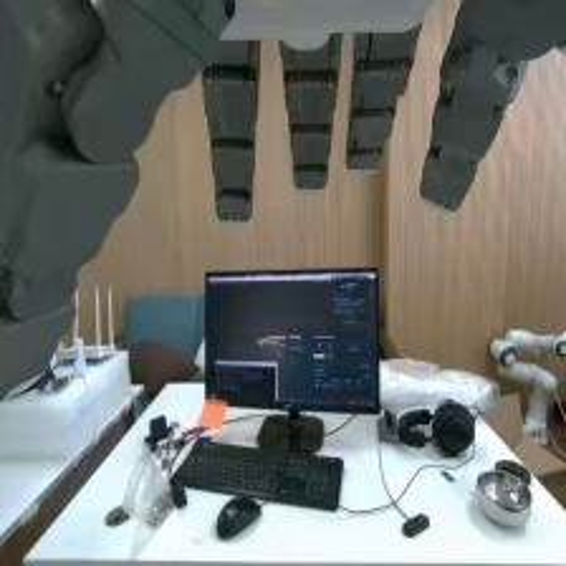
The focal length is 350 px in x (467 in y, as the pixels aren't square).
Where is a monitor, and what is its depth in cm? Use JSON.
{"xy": [294, 342], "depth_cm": 105.9}
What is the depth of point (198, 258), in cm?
273.2
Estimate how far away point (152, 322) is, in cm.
254.7
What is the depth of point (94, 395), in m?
1.142
